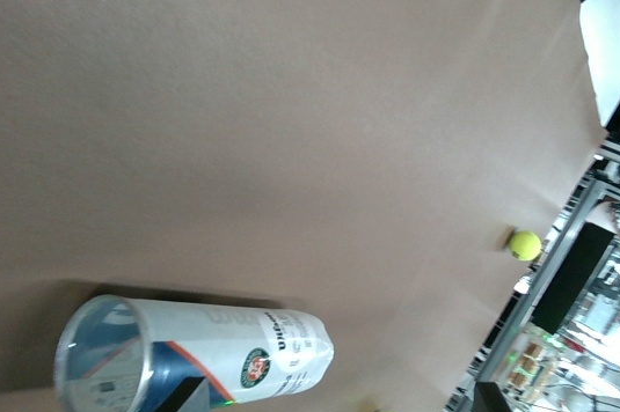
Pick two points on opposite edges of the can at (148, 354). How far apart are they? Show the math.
True size ≈ 20.7 cm
Edges: (53, 374), (319, 320)
Size in the image = √((319 - 53)² + (374 - 320)²) = 271 px
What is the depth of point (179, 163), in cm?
27.1
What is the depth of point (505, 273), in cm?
115.5
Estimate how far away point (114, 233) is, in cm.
26.1
